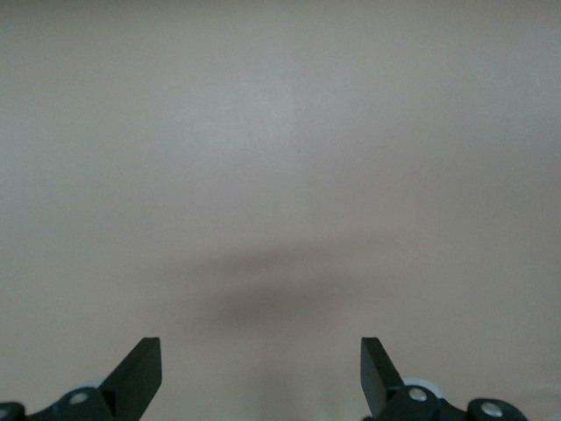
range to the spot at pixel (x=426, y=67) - 59cm
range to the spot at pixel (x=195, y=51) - 57cm
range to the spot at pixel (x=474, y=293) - 64cm
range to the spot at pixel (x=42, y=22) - 55cm
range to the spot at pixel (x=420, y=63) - 58cm
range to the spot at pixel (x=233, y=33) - 57cm
